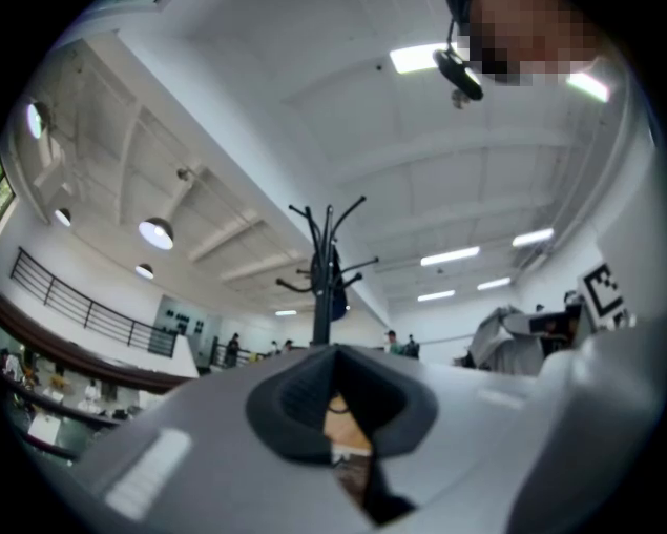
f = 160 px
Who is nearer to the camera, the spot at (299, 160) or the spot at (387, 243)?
spot at (299, 160)
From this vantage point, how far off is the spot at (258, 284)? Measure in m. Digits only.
5.73
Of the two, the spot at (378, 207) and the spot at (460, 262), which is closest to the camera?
spot at (378, 207)
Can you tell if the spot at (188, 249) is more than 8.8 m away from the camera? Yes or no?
No
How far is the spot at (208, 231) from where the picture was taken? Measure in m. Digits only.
3.59
